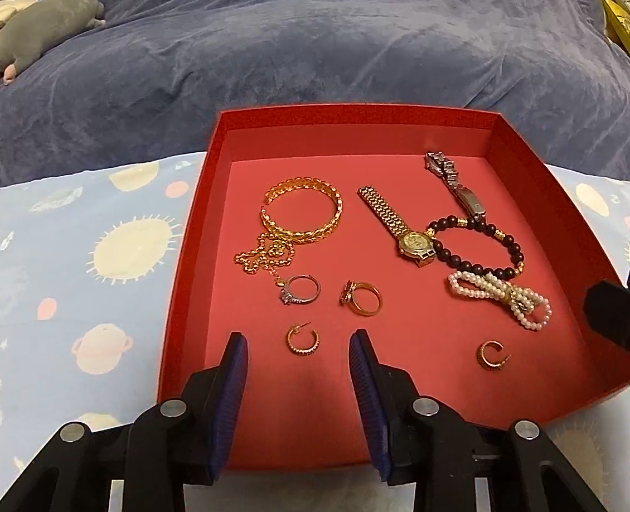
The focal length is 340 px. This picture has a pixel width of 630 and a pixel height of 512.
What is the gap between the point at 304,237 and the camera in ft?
0.723

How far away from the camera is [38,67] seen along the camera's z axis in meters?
0.574

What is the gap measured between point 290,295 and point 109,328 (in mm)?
112

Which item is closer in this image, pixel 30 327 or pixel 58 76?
pixel 30 327

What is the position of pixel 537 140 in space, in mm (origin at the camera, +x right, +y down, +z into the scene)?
(538, -275, 672)

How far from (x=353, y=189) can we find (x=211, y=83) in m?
0.513

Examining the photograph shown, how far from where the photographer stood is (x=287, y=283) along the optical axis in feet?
0.658

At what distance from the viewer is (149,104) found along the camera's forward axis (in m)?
0.619

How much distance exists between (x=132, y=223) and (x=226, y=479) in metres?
0.192

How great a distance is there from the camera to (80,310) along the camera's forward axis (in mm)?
185

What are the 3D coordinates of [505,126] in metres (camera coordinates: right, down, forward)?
(0.165, -0.111, 0.250)

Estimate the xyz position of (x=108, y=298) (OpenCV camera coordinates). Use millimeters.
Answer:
(-133, 27, 193)

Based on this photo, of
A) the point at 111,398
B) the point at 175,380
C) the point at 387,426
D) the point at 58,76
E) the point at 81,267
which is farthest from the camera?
the point at 58,76

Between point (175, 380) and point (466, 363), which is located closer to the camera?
point (175, 380)

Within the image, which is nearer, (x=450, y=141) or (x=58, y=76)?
(x=450, y=141)

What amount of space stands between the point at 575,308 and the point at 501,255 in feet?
0.219

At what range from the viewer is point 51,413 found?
0.458 ft

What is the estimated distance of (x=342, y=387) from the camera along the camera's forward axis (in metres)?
0.165

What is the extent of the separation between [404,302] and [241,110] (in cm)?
18.4

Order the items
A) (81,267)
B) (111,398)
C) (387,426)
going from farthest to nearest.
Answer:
(81,267) > (111,398) > (387,426)

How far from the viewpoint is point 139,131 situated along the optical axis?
0.655m

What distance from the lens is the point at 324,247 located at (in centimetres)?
22.3

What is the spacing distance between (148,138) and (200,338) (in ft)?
2.165
